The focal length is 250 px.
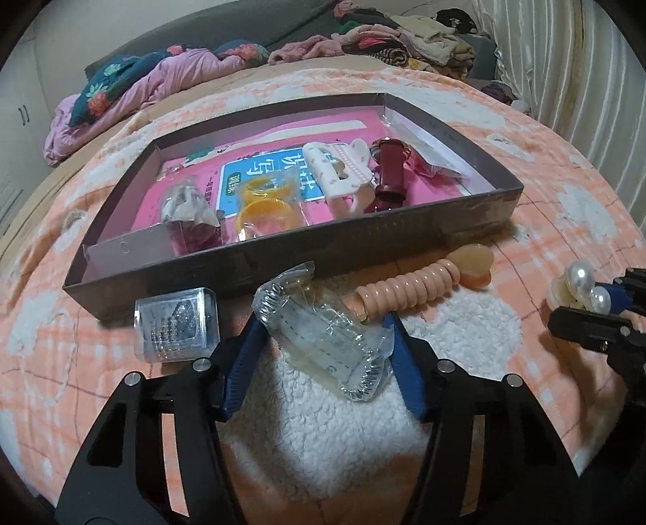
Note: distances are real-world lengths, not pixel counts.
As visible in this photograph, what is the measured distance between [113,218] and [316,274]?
0.180 metres

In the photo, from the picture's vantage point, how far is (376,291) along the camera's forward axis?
0.116 meters

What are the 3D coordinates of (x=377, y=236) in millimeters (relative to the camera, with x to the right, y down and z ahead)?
(26, -10, 114)

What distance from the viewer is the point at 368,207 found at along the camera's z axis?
138 millimetres

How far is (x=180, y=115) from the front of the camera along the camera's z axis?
0.446 metres

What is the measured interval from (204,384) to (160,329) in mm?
46

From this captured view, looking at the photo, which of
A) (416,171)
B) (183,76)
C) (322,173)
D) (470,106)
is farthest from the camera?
(183,76)

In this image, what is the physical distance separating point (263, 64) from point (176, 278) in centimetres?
149.7

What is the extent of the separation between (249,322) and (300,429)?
5.3 cm

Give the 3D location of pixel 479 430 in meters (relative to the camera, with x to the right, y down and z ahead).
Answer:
(0.071, 0.079, 0.076)

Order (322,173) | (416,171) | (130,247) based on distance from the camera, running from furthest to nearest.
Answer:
(416,171), (322,173), (130,247)

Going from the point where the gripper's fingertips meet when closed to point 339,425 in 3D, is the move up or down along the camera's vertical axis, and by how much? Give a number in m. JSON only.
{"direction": "down", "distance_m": 0.037}

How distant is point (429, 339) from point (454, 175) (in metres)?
0.137

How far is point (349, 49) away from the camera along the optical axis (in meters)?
1.245

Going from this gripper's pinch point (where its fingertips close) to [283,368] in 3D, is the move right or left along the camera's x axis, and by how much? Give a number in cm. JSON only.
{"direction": "left", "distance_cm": 1.8}

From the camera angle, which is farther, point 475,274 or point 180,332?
point 475,274

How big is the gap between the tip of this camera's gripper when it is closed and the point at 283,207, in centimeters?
7.0

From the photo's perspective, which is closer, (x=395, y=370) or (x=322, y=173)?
(x=395, y=370)

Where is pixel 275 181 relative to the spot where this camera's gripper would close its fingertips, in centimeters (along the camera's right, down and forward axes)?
(-3.4, -8.9, 4.1)

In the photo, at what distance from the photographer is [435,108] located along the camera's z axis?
0.331 m

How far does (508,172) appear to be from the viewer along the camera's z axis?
130mm

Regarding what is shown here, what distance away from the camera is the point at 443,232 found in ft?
0.416

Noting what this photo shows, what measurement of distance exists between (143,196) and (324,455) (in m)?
0.267

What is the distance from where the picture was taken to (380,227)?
110 mm

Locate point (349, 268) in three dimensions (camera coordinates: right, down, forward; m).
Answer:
(0.014, 0.006, 0.130)

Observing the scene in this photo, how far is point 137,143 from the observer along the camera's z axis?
14.24 inches

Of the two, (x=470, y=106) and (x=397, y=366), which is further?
(x=470, y=106)
